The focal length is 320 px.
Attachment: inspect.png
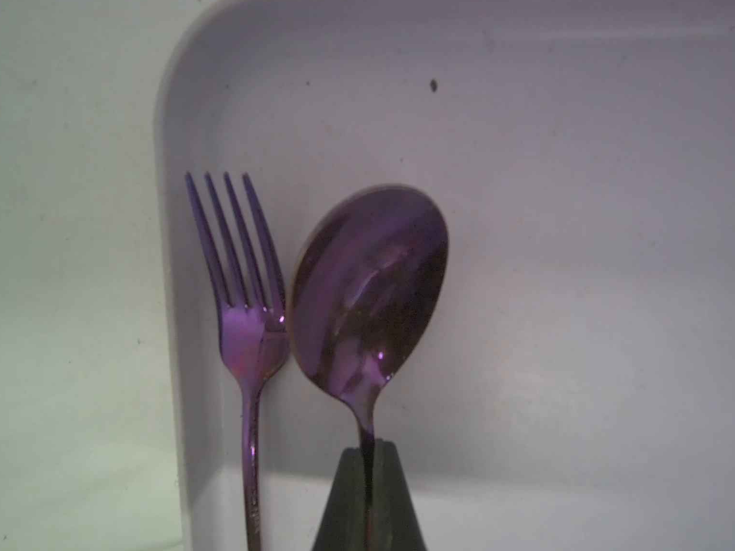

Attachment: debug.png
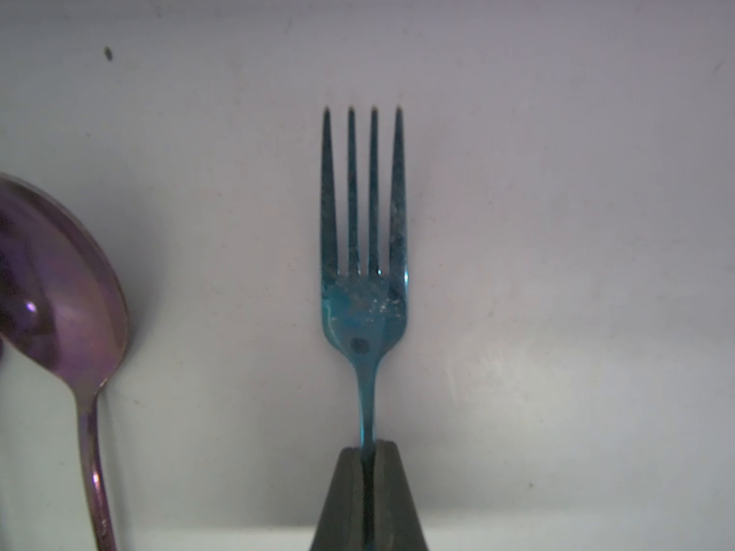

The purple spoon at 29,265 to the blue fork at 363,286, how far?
Best guess: 81 millimeters.

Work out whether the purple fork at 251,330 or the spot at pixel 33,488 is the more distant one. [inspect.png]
Probably the spot at pixel 33,488.

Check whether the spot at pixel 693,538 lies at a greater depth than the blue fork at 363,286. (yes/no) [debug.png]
Yes

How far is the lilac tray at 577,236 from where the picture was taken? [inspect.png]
Depth: 90 millimeters.

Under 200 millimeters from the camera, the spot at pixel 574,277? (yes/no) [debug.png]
Yes

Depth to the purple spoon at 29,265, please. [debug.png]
I'd estimate 72 millimeters.

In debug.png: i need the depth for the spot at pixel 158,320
Close to 84 millimeters.

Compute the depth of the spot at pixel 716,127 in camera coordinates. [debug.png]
Depth: 87 millimeters.

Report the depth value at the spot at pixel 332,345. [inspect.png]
It's roughly 84 millimeters from the lens.

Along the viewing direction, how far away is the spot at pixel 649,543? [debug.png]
104 millimeters from the camera.

